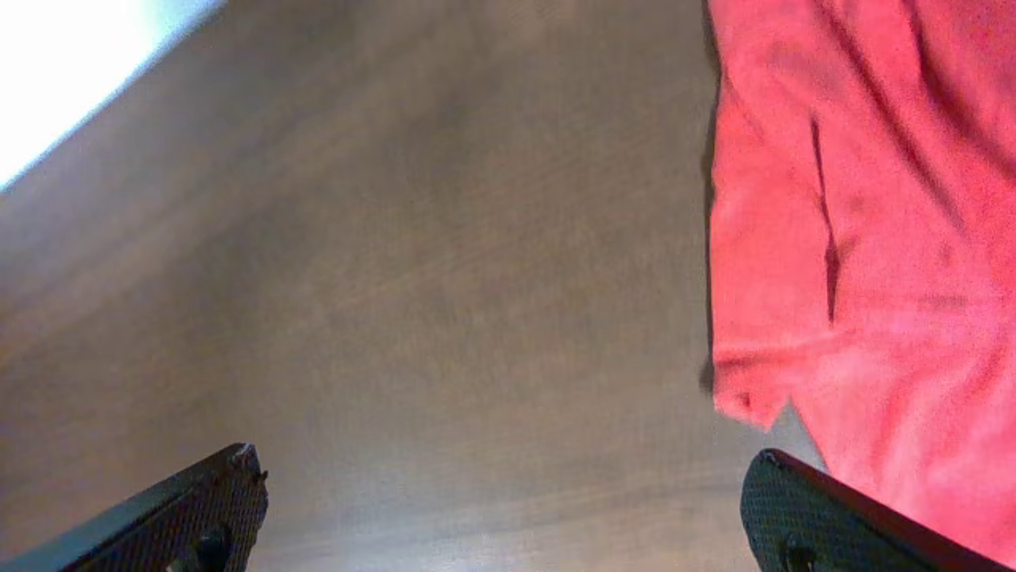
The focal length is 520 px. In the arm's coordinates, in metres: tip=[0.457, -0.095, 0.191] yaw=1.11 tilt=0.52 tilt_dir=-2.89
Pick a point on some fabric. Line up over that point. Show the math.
Fabric: pixel (862, 243)
Going straight down, the gripper lands at: (632, 333)
Error right in the picture ≈ 0.102 m
Error up in the picture ≈ 0.048 m
Picture right, in the arm's axes = (cos(yaw), sin(yaw)) = (cos(1.11), sin(1.11)) = (0.445, 0.896)
Picture up, in the arm's axes = (-sin(yaw), cos(yaw)) = (-0.896, 0.445)
Move = error right * picture right + error up * picture up = 0.102 * (0.445, 0.896) + 0.048 * (-0.896, 0.445) = (0.002, 0.113) m
New position = tip + move = (0.457, -0.095) + (0.002, 0.113) = (0.459, 0.018) m
Length of the move = sqrt(0.002^2 + 0.113^2) = 0.113 m
Lined up before the move (within 0.02 m)? 0.113 >= 0.02, so no
